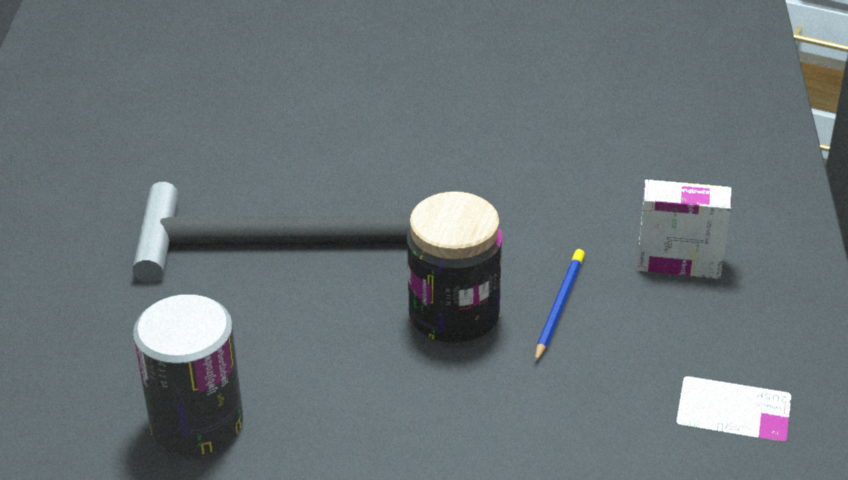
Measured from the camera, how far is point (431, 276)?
1.276 metres

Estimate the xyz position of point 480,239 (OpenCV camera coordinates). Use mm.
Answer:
(45, 0, 1260)

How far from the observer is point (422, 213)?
128.5cm

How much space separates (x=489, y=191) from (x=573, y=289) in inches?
6.10

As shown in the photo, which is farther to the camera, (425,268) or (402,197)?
(402,197)

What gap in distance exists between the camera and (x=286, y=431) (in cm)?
125.0

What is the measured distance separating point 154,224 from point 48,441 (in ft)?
0.802

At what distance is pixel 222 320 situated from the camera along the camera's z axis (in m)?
1.189

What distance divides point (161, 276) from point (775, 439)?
1.780 ft

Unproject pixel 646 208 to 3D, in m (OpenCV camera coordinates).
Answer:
(0.190, -0.027, 1.346)

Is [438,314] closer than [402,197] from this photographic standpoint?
Yes

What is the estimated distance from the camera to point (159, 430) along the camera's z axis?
122.0cm

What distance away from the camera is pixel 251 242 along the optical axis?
4.643 feet

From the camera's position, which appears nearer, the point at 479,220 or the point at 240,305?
the point at 479,220

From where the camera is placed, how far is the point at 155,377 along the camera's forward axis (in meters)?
1.178

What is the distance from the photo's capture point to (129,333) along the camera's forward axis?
1.339 meters

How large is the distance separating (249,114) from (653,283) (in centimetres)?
45.7
